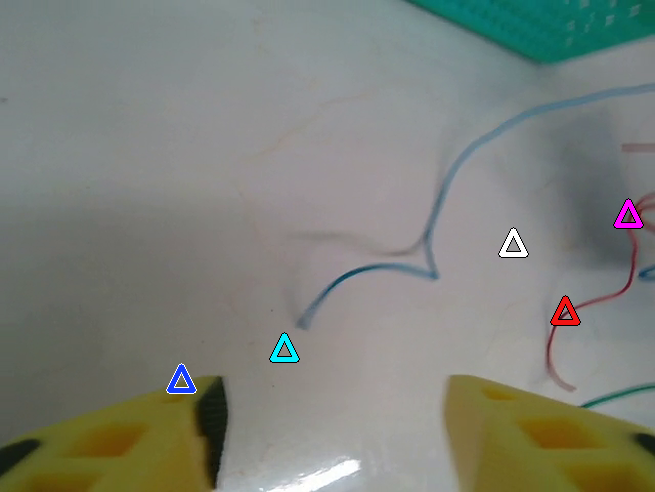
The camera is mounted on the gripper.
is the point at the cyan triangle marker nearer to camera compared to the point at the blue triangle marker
nope
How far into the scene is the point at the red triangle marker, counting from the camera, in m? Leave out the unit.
0.268
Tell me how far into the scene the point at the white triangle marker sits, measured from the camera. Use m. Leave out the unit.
0.248
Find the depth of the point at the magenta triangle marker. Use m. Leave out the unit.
0.361
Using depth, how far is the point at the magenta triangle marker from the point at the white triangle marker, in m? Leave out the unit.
0.195
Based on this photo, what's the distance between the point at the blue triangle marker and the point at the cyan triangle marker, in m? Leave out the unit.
0.038
